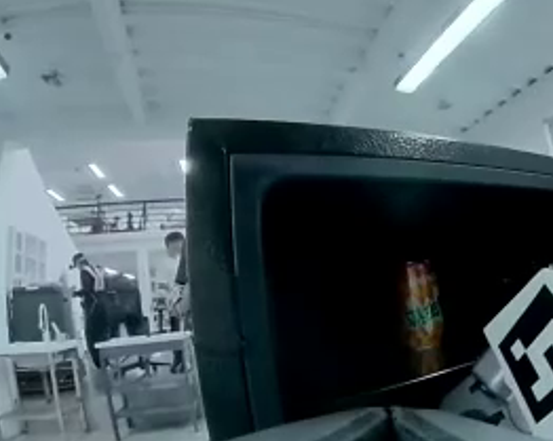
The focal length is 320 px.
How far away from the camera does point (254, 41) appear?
290.3 centimetres

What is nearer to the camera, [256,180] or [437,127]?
[256,180]

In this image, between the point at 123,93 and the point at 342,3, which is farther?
the point at 123,93

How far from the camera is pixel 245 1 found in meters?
2.44

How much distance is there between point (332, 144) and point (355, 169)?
23mm

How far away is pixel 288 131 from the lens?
0.21 m

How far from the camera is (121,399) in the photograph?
315.5cm

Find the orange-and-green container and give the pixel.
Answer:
(421,315)

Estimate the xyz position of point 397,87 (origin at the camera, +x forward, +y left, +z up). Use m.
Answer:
(2.925, -1.126, 1.363)

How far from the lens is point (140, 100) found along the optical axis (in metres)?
3.41

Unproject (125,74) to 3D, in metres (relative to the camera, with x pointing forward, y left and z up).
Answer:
(2.906, 1.424, 1.308)

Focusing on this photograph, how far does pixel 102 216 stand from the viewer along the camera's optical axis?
5835mm

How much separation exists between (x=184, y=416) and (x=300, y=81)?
150.11 inches

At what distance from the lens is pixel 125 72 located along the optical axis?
2.88m

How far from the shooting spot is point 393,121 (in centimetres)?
450.2

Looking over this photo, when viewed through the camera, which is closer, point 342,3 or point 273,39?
point 342,3

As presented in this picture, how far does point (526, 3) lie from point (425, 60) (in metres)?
1.17

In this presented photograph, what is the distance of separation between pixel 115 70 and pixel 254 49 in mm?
1263
